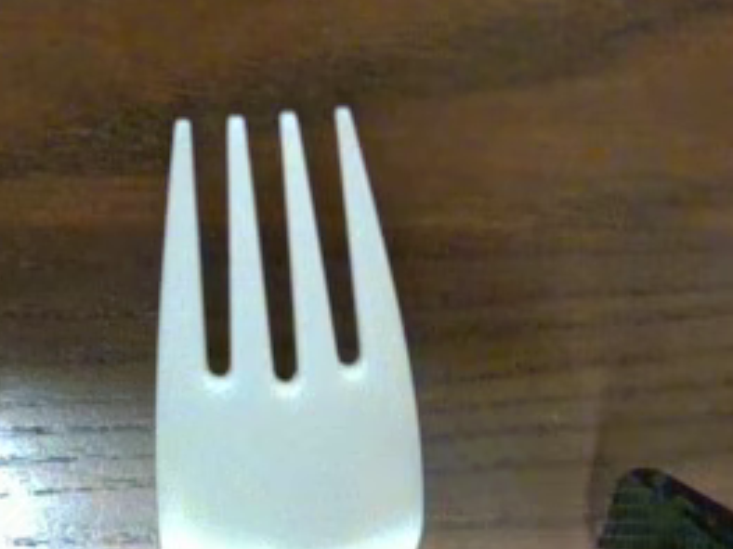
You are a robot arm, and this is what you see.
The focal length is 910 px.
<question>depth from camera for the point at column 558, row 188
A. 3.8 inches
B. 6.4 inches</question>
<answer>A</answer>
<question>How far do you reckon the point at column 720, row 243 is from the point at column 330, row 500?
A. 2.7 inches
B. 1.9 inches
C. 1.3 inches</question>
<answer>B</answer>
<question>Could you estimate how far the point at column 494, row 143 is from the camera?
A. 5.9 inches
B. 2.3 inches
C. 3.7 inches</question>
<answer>C</answer>
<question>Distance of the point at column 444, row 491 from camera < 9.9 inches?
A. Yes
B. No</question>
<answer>A</answer>
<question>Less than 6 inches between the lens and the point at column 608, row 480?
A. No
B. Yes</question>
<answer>B</answer>
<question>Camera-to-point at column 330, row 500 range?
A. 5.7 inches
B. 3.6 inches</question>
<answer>B</answer>
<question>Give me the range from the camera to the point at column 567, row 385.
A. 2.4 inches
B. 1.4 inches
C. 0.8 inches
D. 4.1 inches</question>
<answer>D</answer>
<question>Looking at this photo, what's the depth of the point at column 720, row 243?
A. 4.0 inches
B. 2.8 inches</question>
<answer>A</answer>
